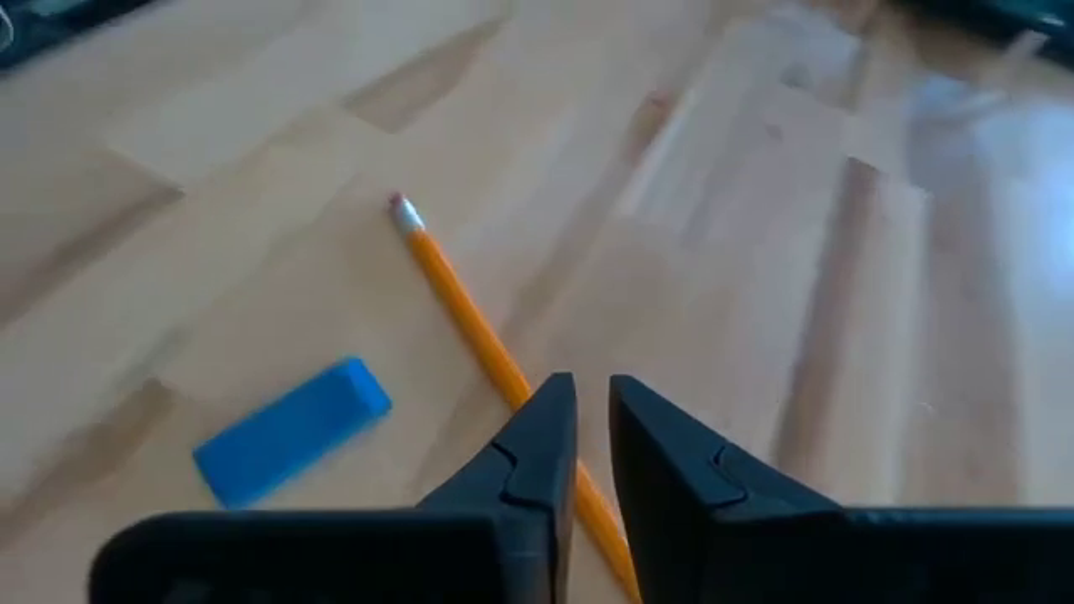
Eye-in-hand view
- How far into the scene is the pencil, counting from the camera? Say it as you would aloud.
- six inches
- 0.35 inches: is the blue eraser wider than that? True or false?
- true
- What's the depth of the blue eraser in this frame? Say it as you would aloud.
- six inches
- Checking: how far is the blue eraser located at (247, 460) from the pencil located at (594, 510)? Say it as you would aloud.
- four inches
